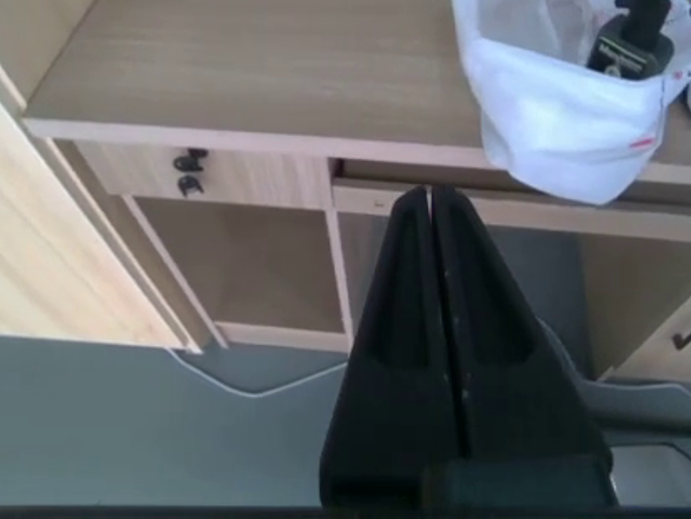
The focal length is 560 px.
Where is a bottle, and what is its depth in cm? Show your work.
Pixel: (633, 51)
Endpoints: (607, 24), (672, 49)
Size in the image = √((672 - 607)² + (49 - 24)²) = 70 px
Real size ≈ 6.1 cm
Depth = focal length × real size / size in the image = 560 × 6.1 / 70 = 48.8 cm
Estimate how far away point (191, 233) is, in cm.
93.1
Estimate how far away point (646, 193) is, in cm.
63.3
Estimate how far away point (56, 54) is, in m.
0.62
